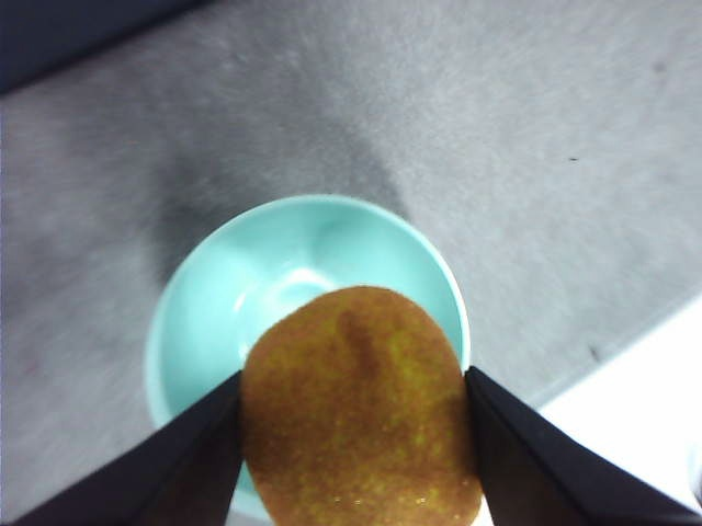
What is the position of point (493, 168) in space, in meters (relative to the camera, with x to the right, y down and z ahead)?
(0.070, -0.050, 0.261)

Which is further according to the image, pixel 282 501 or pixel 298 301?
pixel 298 301

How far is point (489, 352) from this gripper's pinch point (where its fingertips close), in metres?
0.160

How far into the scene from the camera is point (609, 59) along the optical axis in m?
0.273

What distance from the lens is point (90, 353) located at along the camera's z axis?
0.221m

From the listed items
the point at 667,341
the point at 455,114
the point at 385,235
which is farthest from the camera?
the point at 667,341

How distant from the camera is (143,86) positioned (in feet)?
0.721

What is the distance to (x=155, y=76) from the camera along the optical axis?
0.221 metres

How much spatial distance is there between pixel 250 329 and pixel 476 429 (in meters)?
0.146

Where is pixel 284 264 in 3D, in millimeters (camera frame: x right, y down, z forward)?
(-34, 0, 227)

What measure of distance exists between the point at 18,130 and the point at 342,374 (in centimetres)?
19.2

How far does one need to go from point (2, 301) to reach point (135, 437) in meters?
0.082

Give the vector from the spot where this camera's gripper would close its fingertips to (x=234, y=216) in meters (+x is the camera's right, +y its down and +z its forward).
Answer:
(-0.059, -0.052, 0.108)

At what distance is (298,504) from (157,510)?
0.032m

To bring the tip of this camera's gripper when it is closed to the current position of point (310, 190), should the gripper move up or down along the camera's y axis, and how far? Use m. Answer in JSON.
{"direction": "up", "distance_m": 0.065}

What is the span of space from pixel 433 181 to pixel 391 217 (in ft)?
0.231

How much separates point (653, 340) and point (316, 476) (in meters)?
0.262

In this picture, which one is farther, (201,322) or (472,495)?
(201,322)

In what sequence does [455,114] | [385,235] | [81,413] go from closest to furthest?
1. [385,235]
2. [81,413]
3. [455,114]

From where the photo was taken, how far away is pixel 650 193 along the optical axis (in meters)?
0.284

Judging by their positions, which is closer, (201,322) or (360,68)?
(201,322)

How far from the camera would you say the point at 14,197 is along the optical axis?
0.211m

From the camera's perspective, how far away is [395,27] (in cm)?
24.5

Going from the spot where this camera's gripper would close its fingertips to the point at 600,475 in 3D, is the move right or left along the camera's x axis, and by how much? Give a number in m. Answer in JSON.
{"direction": "right", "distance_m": 0.036}

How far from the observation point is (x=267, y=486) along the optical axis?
104 mm

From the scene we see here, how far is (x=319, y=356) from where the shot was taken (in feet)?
0.344

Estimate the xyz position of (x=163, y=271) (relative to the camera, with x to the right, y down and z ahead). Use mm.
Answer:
(-88, 3, 226)
